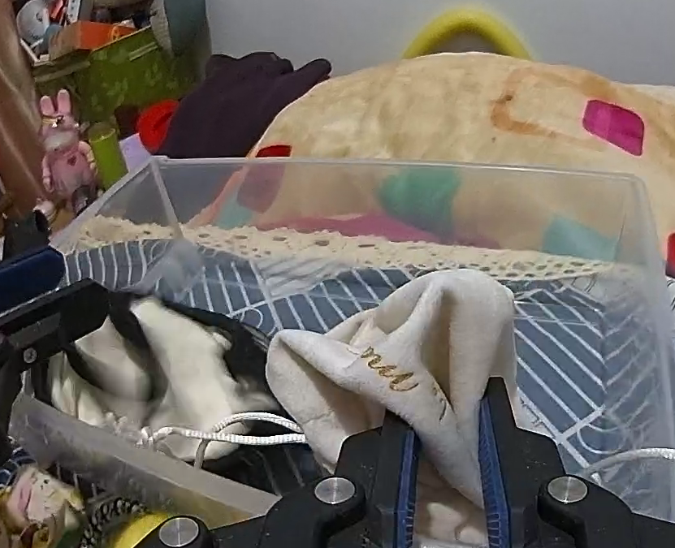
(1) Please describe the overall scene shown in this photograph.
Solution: A black gripper with blue-lined jaws holds a pale fabric item in front of a clear plastic container, and more black and white fabric lies to the left. The container rests on patterned bedding, with a large cream covering bearing coloured patches behind it. Assorted belongings, including a pink rabbit-eared figure, are gathered at the upper left.
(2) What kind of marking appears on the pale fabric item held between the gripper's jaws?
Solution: Gold cursive lettering
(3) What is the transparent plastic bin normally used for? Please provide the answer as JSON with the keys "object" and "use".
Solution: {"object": "transparent plastic bin", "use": "storing and organising household items"}
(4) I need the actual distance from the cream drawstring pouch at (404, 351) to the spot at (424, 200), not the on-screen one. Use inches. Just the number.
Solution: 5.3
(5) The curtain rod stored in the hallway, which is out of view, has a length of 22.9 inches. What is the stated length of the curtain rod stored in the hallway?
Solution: The stated length of the curtain rod is 22.9 inches.
